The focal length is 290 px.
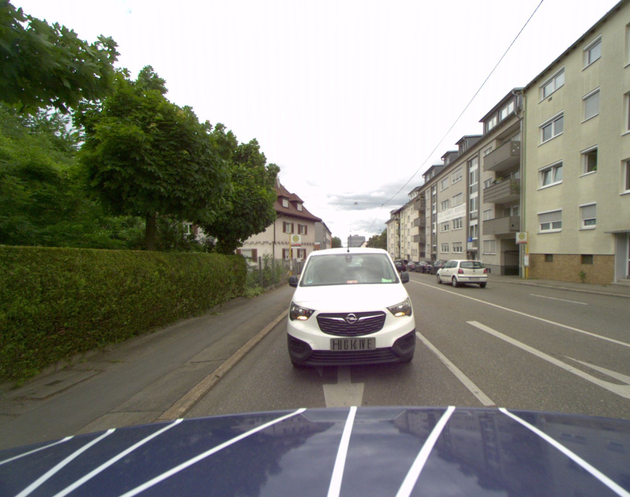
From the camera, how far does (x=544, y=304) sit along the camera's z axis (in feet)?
29.3

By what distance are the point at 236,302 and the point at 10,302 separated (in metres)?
7.09

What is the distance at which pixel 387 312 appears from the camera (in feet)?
11.7

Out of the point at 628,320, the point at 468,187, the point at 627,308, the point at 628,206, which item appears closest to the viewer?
the point at 628,320

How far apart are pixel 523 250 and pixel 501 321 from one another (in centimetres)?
1647

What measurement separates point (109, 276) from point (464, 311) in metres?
8.34

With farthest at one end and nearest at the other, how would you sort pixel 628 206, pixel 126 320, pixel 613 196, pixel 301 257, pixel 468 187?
pixel 301 257 > pixel 468 187 > pixel 613 196 > pixel 628 206 > pixel 126 320

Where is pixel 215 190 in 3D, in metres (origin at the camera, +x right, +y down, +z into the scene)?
(-2.13, -1.27, 6.85)

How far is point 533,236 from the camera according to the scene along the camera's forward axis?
18146mm

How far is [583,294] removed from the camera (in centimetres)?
1140

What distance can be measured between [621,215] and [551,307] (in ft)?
27.2

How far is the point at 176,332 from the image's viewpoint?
269 inches

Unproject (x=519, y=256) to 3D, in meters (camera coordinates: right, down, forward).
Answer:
(17.07, 0.68, 22.01)

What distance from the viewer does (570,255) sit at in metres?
14.7

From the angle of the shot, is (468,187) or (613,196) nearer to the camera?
(613,196)

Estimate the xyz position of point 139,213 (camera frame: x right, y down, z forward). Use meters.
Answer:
(-3.16, -0.62, 5.90)

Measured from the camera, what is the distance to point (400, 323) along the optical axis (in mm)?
3729

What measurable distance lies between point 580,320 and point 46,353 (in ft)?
34.1

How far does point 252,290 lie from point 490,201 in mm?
20537

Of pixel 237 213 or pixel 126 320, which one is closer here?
pixel 126 320

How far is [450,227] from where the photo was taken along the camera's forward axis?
1335 inches

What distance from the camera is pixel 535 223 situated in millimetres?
17905

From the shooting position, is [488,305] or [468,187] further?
[468,187]
